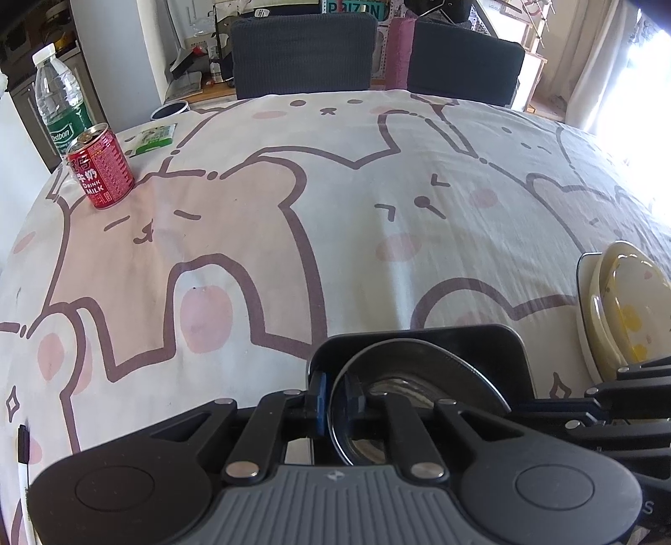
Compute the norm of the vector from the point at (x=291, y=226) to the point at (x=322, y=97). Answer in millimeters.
300 mm.
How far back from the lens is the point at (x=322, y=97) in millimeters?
421 mm.
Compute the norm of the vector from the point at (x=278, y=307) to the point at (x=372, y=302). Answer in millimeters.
72 mm.
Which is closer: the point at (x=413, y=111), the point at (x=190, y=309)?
The point at (x=190, y=309).
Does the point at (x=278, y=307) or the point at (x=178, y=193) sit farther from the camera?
The point at (x=178, y=193).
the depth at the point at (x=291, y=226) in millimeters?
278 mm.
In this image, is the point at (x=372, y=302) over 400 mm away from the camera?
No.
